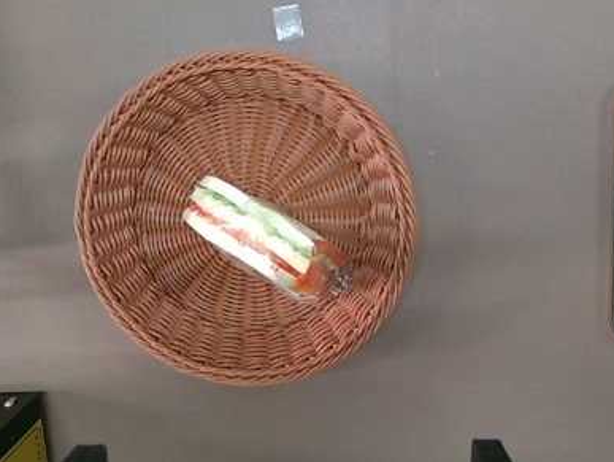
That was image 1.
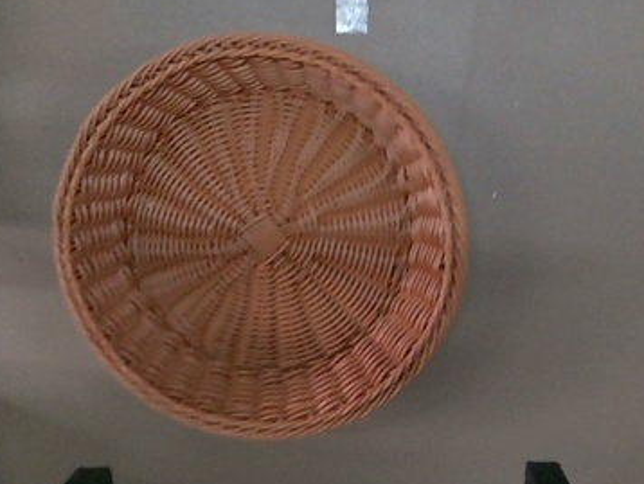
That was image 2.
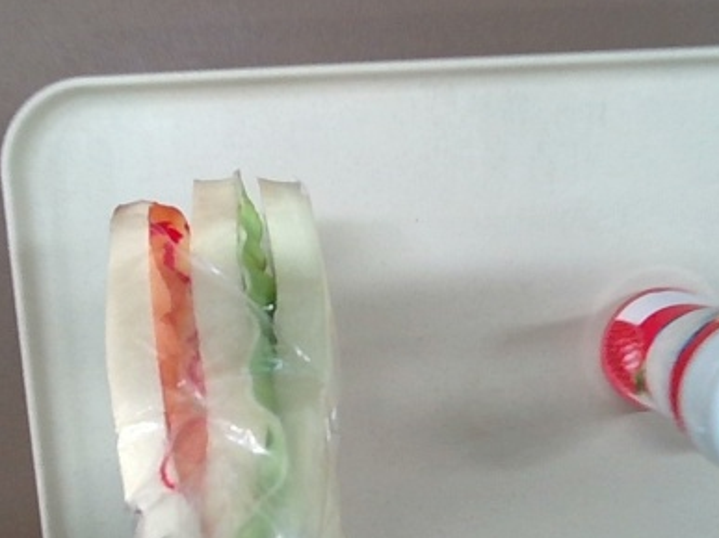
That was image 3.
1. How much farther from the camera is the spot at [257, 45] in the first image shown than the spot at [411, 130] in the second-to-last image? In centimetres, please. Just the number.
8.4
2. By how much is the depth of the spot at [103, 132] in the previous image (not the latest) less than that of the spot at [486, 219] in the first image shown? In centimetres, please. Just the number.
8.0
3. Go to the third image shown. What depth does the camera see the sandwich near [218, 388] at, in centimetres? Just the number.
12.2
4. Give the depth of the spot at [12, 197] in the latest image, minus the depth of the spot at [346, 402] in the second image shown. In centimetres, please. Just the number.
-26.3
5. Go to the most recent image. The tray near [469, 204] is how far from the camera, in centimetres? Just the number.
29.2
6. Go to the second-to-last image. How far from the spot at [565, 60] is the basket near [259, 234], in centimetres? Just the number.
27.0
